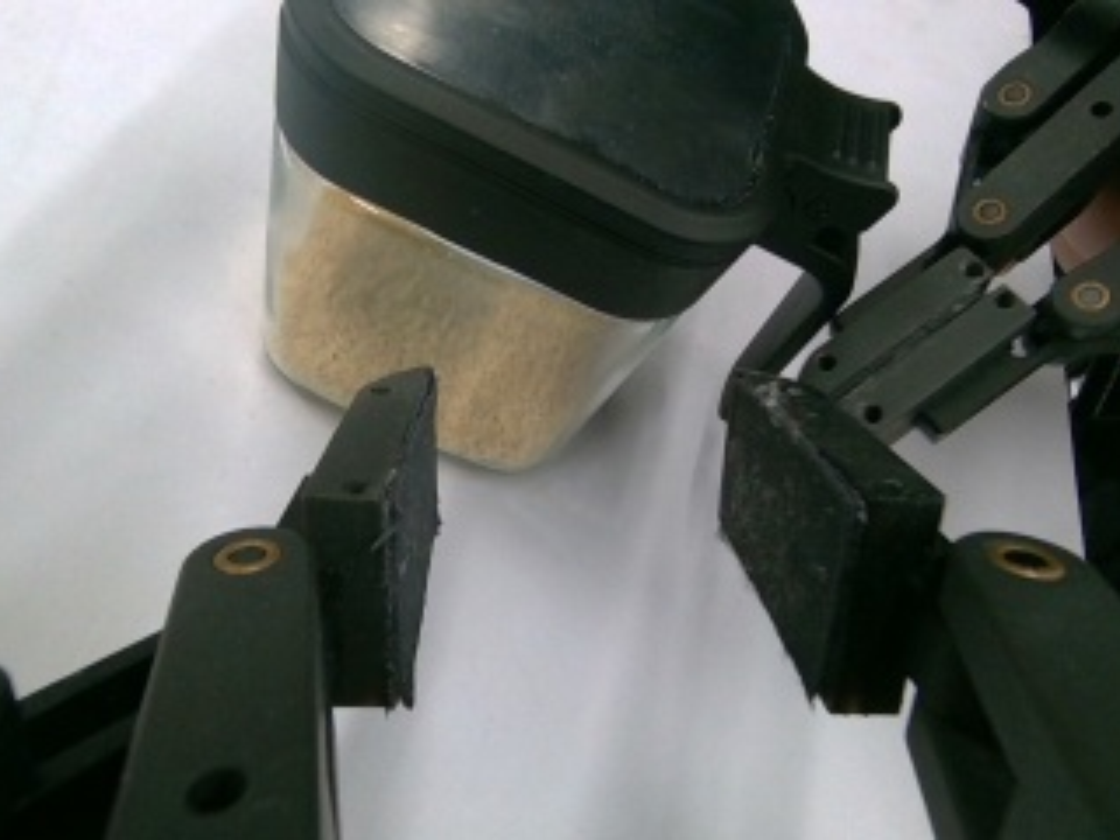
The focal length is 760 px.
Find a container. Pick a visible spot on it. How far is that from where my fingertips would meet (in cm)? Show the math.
Where the fingertips would meet: at (575, 433), depth ≈ 11.2 cm
Container: at (547, 155), depth ≈ 9.7 cm
Forward = object depth - fingertip depth = 9.7 - 11.2 = -1.5 cm
Right of the fingertips ≈ -0.5 cm
Down from the fingertips ≈ -3.6 cm
Total distance = √(forward² + right² + down²) = √((-1.5)² + (-0.5)² + (-3.6)²) = 3.9 cm
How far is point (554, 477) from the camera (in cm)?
17.8
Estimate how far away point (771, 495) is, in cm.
8.9
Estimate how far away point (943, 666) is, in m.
0.070
